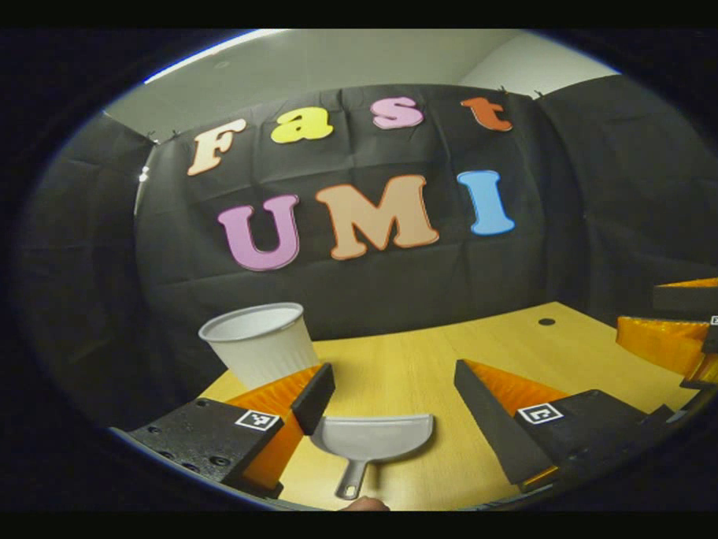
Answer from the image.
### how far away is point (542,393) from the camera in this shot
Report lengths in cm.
7.7 centimetres

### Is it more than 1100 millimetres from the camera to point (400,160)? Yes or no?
No

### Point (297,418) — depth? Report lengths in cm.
9.1 centimetres

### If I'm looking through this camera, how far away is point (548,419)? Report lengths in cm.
5.1 centimetres

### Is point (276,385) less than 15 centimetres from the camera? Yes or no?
Yes

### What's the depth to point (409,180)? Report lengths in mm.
676 millimetres

